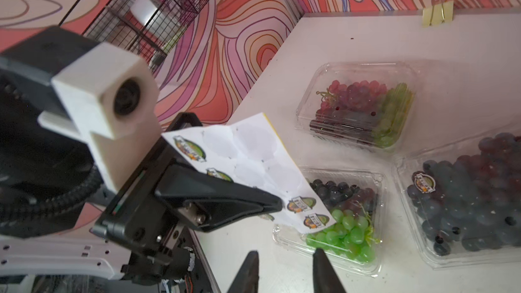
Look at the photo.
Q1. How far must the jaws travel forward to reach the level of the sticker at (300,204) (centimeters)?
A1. About 5.0 cm.

